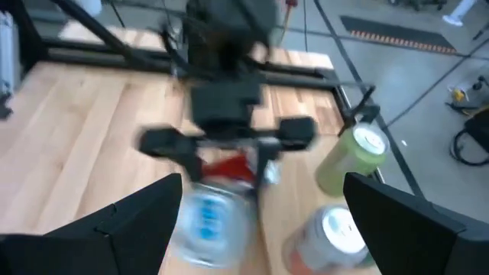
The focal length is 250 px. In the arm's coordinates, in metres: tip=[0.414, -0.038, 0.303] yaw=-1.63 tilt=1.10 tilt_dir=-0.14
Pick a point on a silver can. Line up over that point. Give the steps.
Silver can: at (325, 247)
Spot straight below the gripper: (243, 235)
Error right in the picture ≈ 0.099 m
Error up in the picture ≈ 0.026 m, after correcting for the viewing angle (in raw pixels, the point is below the landing spot)
Picture right, in the arm's axes = (cos(yaw), sin(yaw)) = (cos(-1.63), sin(-1.63)) = (-0.059, -0.998)
Picture up, in the arm's axes = (-sin(yaw), cos(yaw)) = (0.998, -0.059)
Move = error right · picture right + error up · picture up = 0.099 · (-0.059, -0.998) + 0.026 · (0.998, -0.059) = (0.020, -0.100) m
Target = tip + move = (0.414, -0.038) + (0.020, -0.100) = (0.434, -0.138) m
Distance to move = √(0.020² + (-0.100)²) = 0.102 m
Already lined up (within 0.02 m)? 0.102 ≥ 0.02, so no
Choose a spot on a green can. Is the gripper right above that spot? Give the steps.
Green can: at (357, 155)
Spot straight below the gripper: (243, 235)
Error right in the picture ≈ 0.169 m
Error up in the picture ≈ 0.149 m
Picture right, in the arm's axes = (cos(yaw), sin(yaw)) = (cos(-1.63), sin(-1.63)) = (-0.059, -0.998)
Picture up, in the arm's axes = (-sin(yaw), cos(yaw)) = (0.998, -0.059)
Move = error right · picture right + error up · picture up = 0.169 · (-0.059, -0.998) + 0.149 · (0.998, -0.059) = (0.139, -0.177) m
Target = tip + move = (0.414, -0.038) + (0.139, -0.177) = (0.553, -0.215) m
Distance to move = √(0.139² + (-0.177)²) = 0.225 m
Lined up (within 0.02 m)? 0.225 ≥ 0.02, so no
